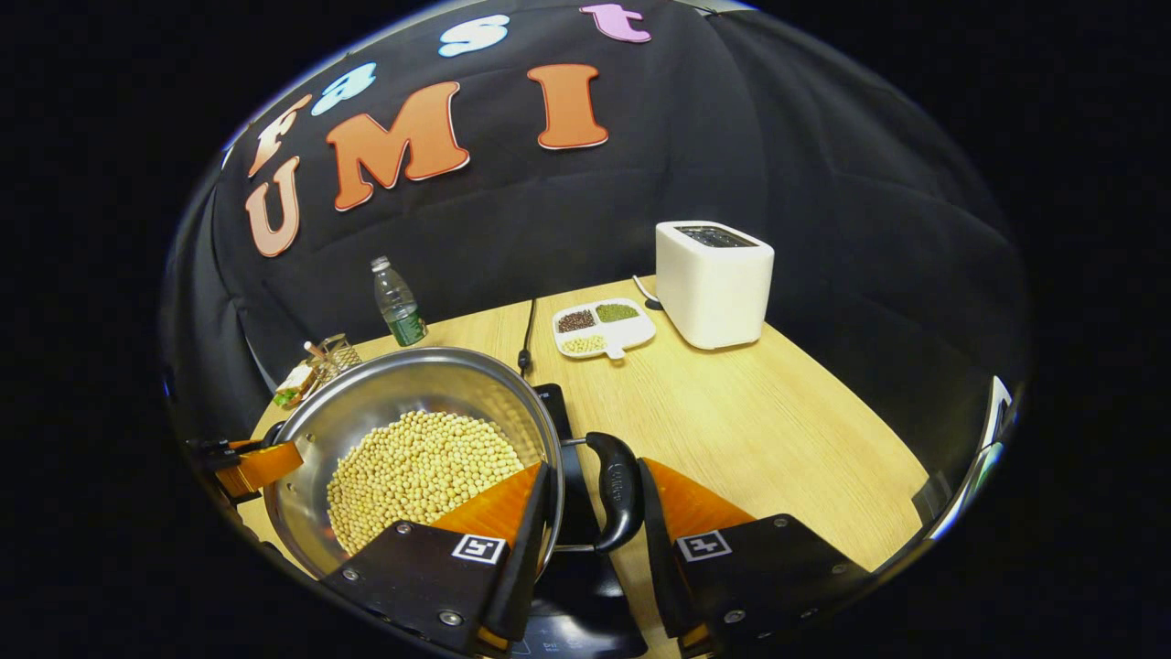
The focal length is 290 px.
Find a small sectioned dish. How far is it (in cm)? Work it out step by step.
Location: (587, 337)
Endpoints: (555, 339), (653, 322)
Size in pixels = sqrt((653 - 555)**2 + (339 - 322)**2) = 99 px
Actual size ~ 16.4 cm
Depth = focal length * actual size / size in pixels = 290 * 16.4 / 99 = 48.0 cm
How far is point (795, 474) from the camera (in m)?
0.210
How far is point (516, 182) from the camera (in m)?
0.547
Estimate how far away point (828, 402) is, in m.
0.274
